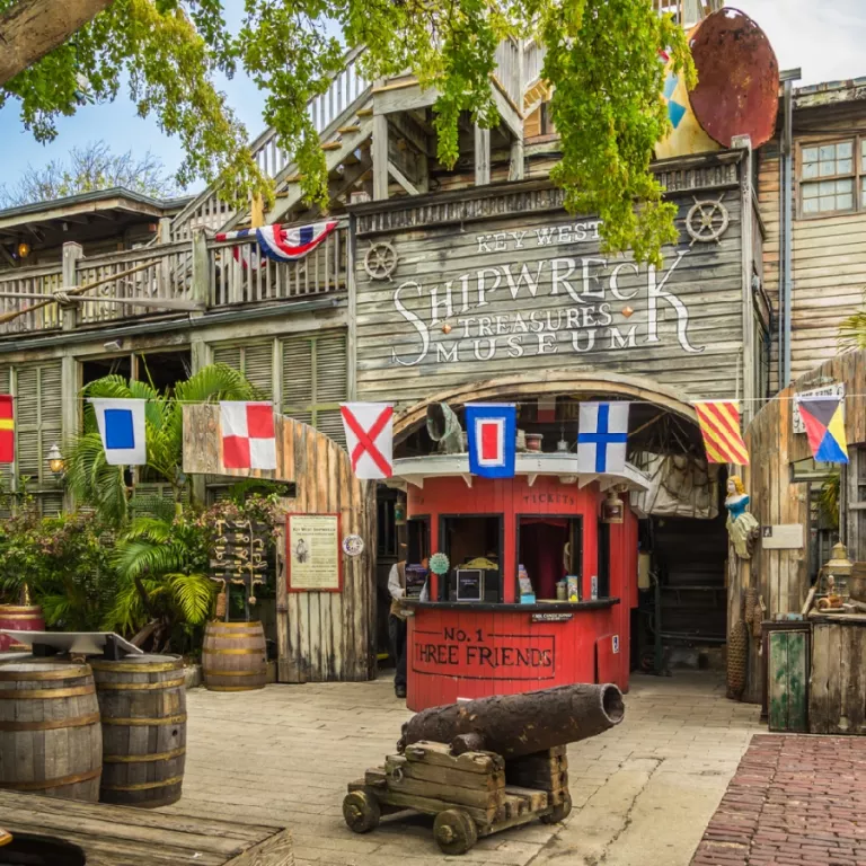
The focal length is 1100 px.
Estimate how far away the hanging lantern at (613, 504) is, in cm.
1246.9
